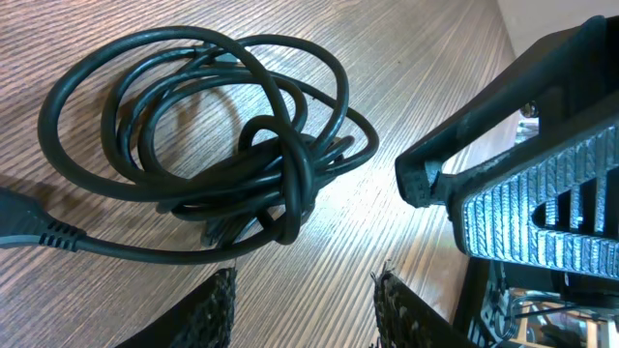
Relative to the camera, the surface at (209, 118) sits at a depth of 7.6 inches.
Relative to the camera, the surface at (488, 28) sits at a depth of 23.8 inches.
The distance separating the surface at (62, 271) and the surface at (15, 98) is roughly 3.1 inches.
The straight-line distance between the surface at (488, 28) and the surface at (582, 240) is 26.6 inches.
